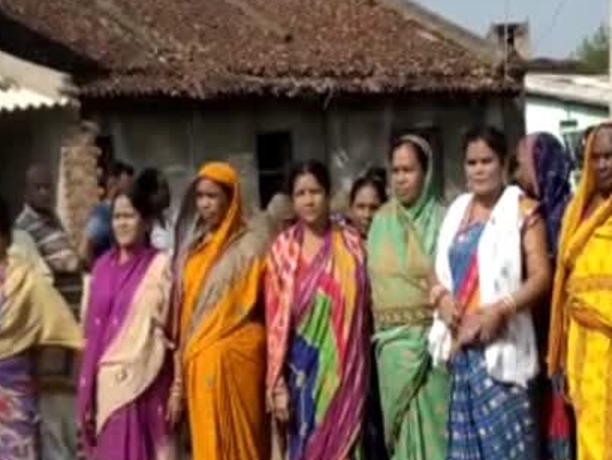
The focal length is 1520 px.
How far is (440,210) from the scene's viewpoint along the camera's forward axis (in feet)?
19.5

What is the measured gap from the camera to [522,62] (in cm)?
2144

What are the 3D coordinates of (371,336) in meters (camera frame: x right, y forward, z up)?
(0.26, 5.97, -0.42)

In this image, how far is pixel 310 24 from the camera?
20.3m

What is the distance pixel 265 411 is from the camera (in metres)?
6.15

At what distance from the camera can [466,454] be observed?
5.58 meters

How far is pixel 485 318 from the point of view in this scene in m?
5.49

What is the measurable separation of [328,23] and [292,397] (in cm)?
1515

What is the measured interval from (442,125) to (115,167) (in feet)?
34.7

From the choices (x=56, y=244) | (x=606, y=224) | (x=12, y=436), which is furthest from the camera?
(x=56, y=244)

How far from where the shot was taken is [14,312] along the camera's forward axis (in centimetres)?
655

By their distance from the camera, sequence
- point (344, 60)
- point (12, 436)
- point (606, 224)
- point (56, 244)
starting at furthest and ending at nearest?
point (344, 60)
point (56, 244)
point (12, 436)
point (606, 224)

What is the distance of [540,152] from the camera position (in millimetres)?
5818

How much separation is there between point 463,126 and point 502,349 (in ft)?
50.2

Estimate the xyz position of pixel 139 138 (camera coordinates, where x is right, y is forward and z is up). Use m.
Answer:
(-1.73, 15.99, 0.95)

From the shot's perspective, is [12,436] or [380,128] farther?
[380,128]

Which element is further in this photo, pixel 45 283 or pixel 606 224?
pixel 45 283

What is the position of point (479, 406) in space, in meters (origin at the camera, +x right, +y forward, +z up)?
(0.64, 5.56, -0.65)

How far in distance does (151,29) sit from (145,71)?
1.66 m

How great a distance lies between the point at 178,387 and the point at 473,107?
15172 millimetres

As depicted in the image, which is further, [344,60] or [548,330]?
[344,60]

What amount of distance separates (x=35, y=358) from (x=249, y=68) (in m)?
11.0

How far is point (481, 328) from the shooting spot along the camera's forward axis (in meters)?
5.50
